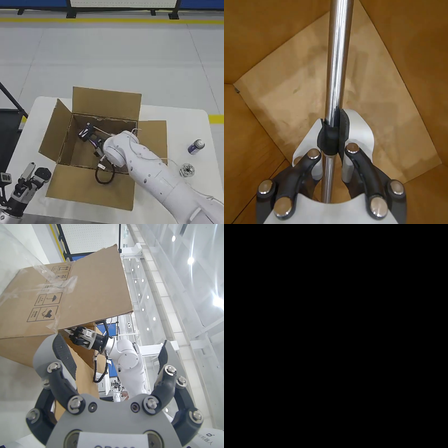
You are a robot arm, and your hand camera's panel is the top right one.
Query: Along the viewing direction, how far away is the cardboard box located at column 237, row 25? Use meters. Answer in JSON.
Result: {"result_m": 0.109}
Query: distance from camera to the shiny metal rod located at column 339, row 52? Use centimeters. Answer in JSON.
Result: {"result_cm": 9.8}
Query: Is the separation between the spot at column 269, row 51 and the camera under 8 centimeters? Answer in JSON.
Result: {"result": false}
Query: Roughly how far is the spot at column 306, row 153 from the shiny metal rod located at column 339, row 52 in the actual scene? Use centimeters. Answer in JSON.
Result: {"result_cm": 7.7}
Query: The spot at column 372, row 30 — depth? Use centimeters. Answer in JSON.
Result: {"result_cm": 17.5}
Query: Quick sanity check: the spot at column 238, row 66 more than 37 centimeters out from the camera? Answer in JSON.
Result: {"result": false}
